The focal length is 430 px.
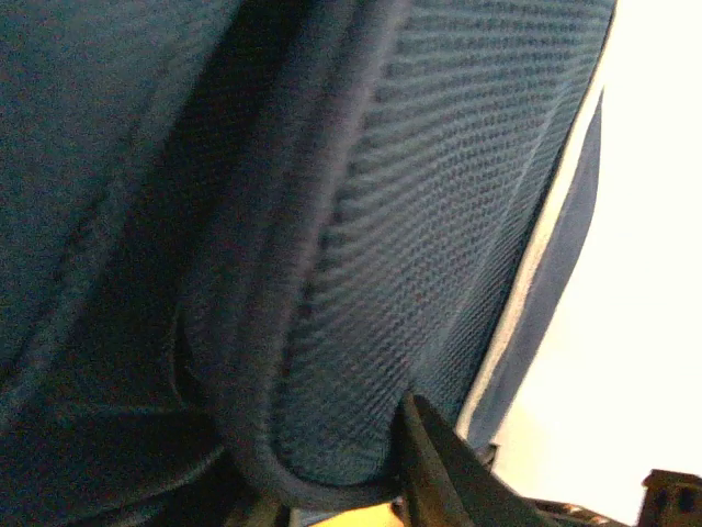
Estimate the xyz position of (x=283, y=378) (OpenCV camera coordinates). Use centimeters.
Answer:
(-0.9, 1.6, 6.1)

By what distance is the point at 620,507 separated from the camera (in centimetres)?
51.5

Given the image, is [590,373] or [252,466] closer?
[252,466]

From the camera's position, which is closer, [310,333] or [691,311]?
[310,333]

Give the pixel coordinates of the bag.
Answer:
(439, 242)

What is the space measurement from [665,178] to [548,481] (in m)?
0.407

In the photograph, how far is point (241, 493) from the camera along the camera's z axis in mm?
57

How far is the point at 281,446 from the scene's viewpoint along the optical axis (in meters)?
0.063

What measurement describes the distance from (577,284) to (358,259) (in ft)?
1.868

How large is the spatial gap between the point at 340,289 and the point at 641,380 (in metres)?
0.584

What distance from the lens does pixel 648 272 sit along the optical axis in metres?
0.507

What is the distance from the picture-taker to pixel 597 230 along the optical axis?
0.540 meters

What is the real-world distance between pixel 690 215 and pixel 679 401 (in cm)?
21.3

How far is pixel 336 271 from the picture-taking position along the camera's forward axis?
0.060 metres

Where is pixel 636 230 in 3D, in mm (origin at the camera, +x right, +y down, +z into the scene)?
(352, -43, 516)

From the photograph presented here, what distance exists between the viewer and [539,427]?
56.8 centimetres

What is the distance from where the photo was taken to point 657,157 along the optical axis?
0.507m

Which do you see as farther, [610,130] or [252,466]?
[610,130]
